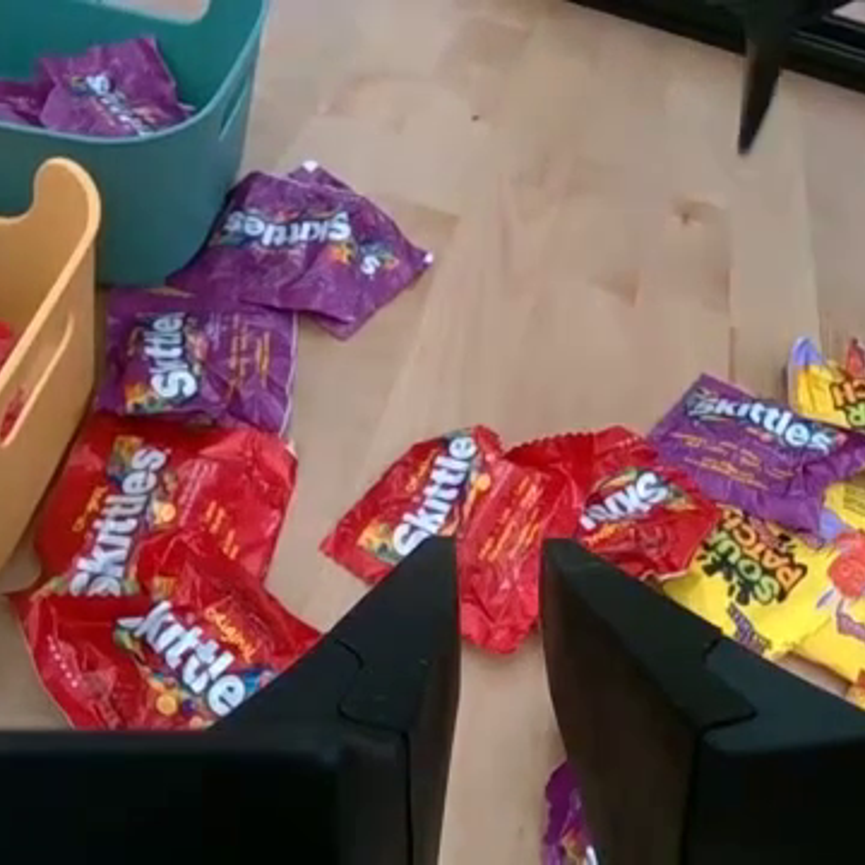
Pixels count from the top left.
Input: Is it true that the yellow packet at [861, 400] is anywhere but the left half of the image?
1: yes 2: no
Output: 1
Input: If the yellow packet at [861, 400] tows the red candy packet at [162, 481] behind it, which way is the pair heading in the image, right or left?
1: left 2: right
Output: 2
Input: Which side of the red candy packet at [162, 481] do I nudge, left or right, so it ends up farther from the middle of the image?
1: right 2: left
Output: 1
